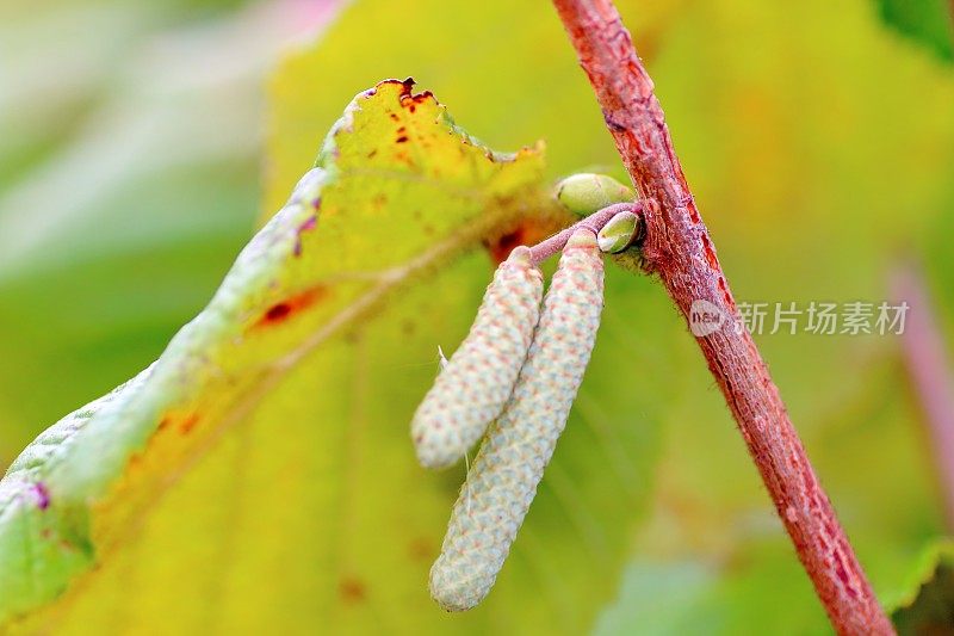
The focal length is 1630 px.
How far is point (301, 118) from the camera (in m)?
0.128
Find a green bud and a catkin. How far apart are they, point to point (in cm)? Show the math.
Green bud: pixel (592, 192), depth: about 10.3 cm
Catkin: pixel (524, 433), depth: about 9.2 cm
Gap in the image plane: about 1.5 cm
Depth gap = 10.3 - 9.2 = 1.1 cm
Distance = sqrt(gap in the image plane^2 + depth gap^2) = sqrt(1.5^2 + 1.1^2) = 1.9 cm
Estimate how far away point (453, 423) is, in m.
0.086
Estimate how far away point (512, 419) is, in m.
0.092
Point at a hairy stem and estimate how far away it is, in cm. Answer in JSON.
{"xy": [586, 222], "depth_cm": 9.6}
